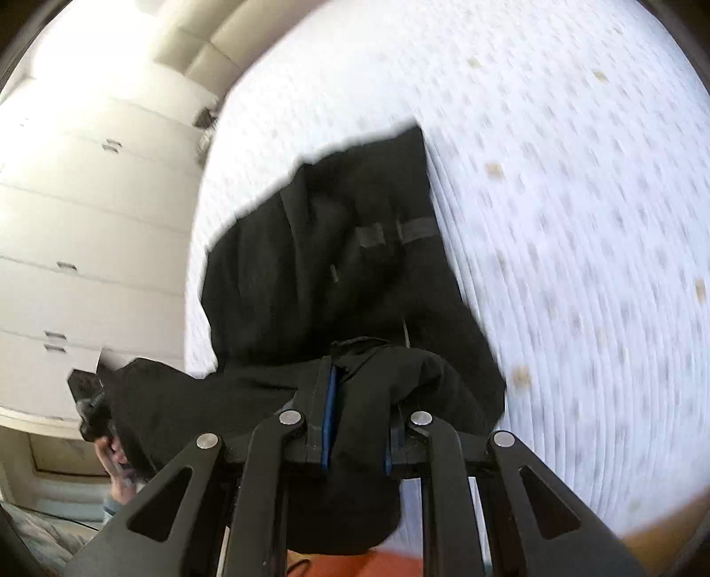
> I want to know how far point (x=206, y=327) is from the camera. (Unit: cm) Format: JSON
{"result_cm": 64.6}
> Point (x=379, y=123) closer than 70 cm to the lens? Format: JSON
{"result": true}
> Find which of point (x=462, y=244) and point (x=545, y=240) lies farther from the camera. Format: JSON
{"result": "point (x=462, y=244)"}
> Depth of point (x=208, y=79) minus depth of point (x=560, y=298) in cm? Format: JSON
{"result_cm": 80.4}
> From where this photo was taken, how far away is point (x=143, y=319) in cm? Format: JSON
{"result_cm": 106.8}
